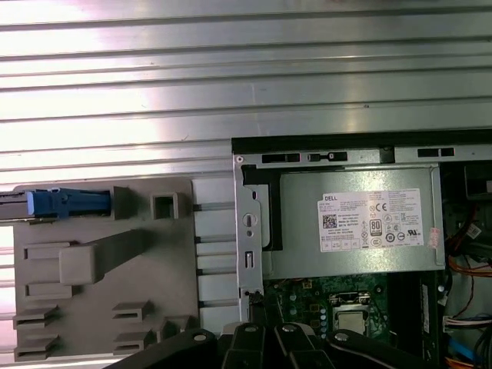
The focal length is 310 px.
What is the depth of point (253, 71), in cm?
38.6
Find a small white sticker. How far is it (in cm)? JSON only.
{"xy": [367, 219], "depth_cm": 22.2}
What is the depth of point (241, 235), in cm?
20.5
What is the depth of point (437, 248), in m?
0.22
